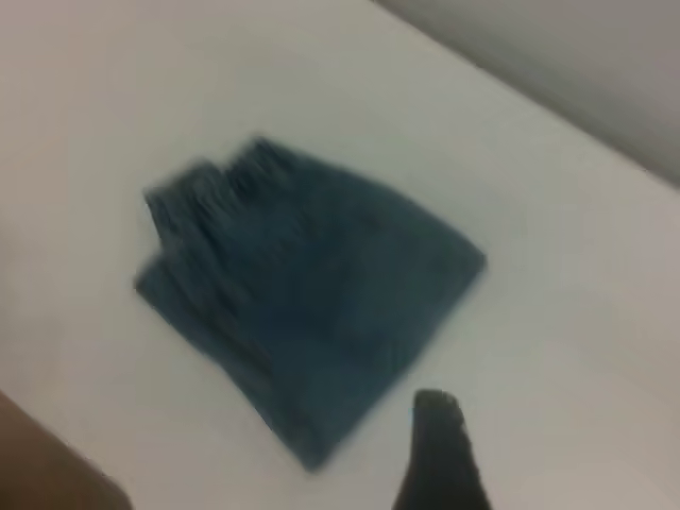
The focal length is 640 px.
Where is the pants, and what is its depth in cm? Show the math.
Pixel: (309, 287)
Edges: (183, 172), (405, 370)
Apparent size = √((405 − 183)² + (370 − 172)²) = 297 px
True size ≈ 29.3 cm
Depth = focal length × true size ÷ apparent size = 640 × 29.3 ÷ 297 = 63.1 cm
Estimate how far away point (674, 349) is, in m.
0.648
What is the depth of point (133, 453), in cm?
55.1
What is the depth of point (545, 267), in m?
0.668
